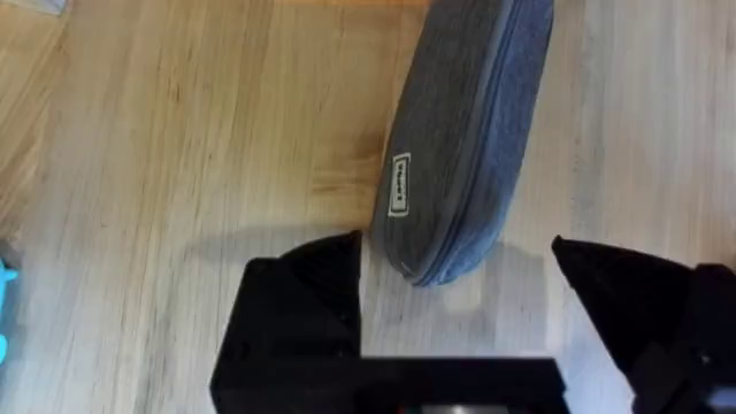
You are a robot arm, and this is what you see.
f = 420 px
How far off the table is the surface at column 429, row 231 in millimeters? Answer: 82 mm
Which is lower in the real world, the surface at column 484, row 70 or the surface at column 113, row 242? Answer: the surface at column 113, row 242
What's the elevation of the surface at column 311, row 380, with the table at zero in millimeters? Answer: 209 mm
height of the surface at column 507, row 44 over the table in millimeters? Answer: 96 mm
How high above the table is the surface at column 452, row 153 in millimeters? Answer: 91 mm
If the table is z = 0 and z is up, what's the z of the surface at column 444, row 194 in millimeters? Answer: 92 mm
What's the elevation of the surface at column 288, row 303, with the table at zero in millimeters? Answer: 185 mm
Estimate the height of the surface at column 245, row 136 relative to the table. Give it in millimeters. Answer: 0 mm
